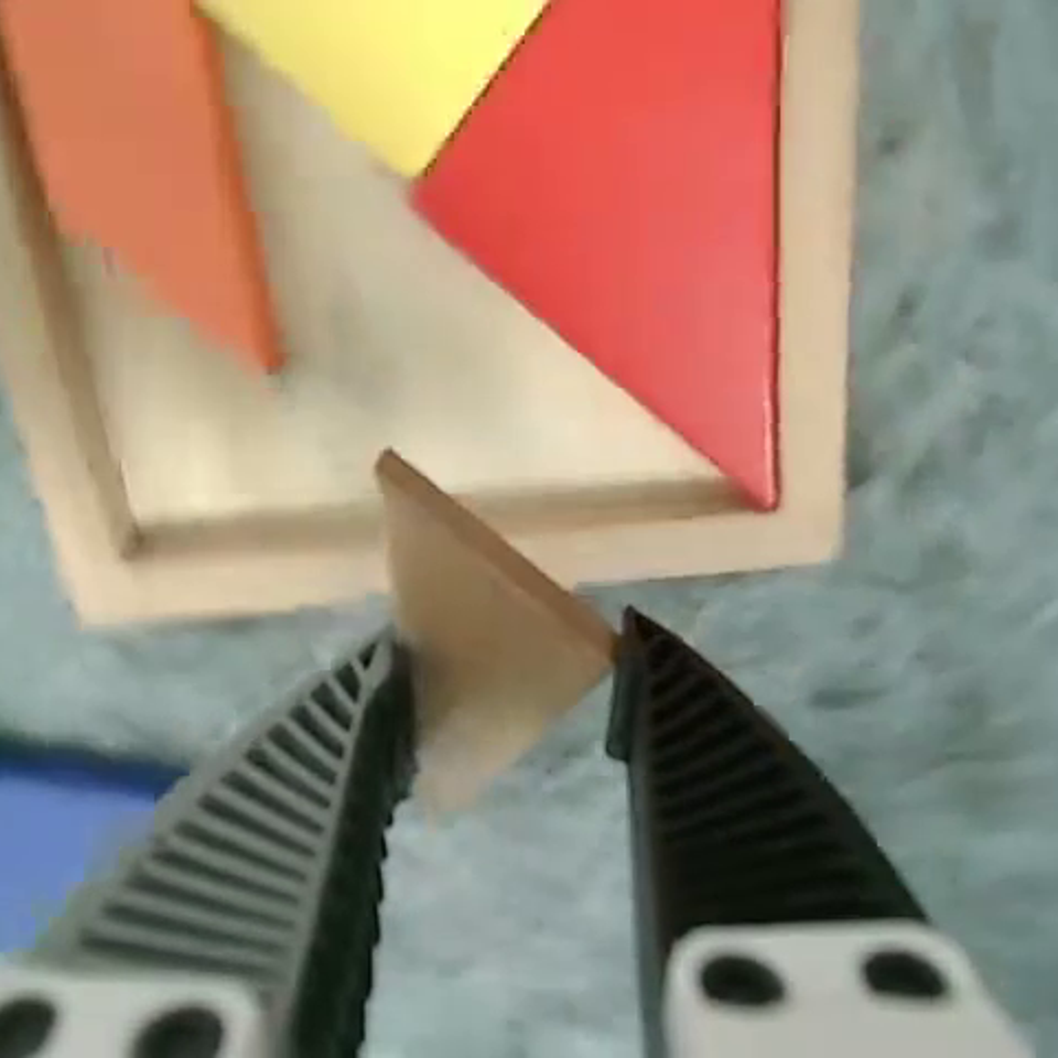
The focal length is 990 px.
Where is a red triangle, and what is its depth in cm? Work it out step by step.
Location: (609, 177)
Endpoints: (465, 252), (776, 254)
Apparent span = √((776 - 465)² + (254 - 252)²) = 311 px
True span ≈ 4.3 cm
Depth = focal length × true span / apparent span = 990 × 4.3 / 311 = 13.7 cm
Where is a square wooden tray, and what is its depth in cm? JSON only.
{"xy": [206, 490], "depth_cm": 16.1}
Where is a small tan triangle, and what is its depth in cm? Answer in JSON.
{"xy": [505, 644], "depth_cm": 11.6}
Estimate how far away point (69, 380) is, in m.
0.152
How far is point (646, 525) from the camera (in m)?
0.155
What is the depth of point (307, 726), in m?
0.107
